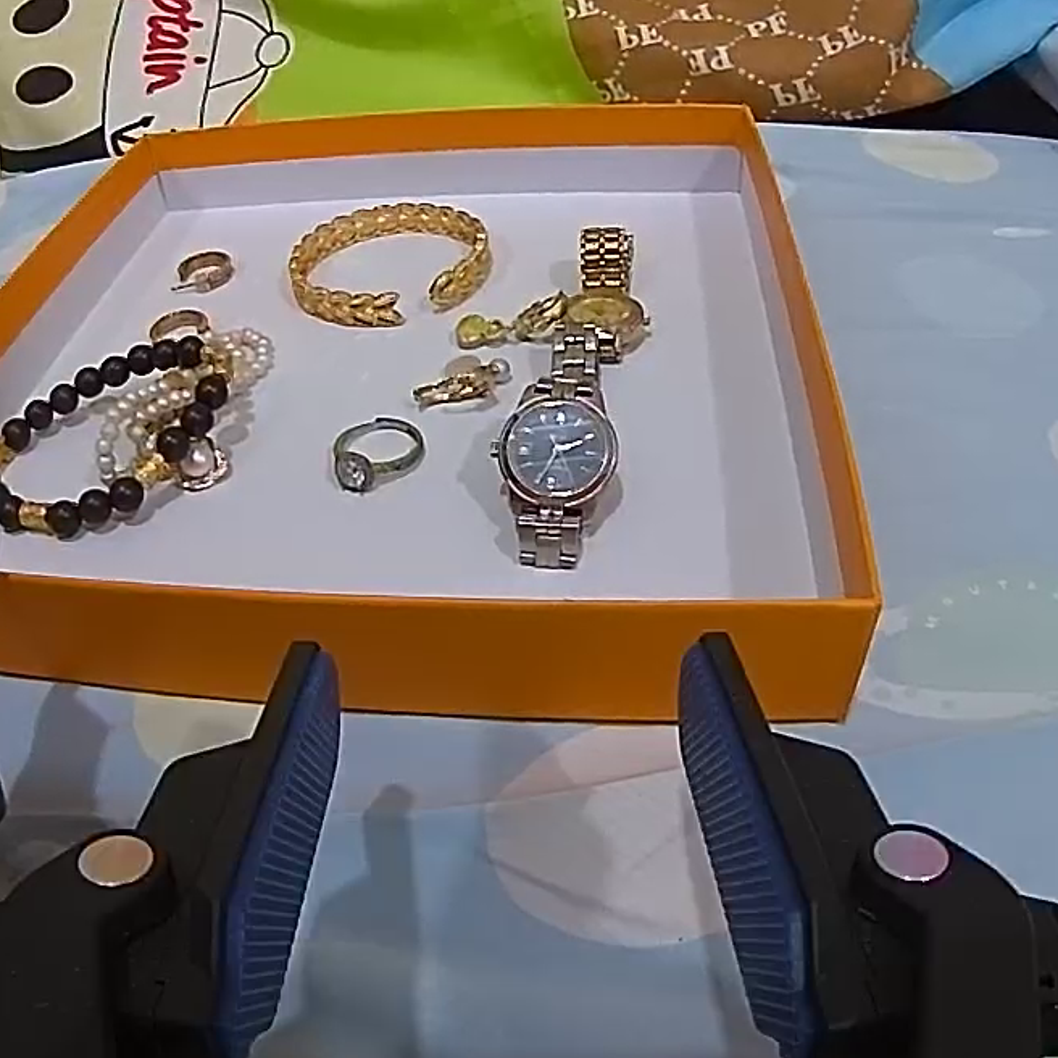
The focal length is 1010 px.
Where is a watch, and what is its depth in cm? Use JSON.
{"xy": [558, 441], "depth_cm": 20.3}
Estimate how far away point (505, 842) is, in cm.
15.0
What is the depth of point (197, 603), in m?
0.157
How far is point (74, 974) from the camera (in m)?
0.062
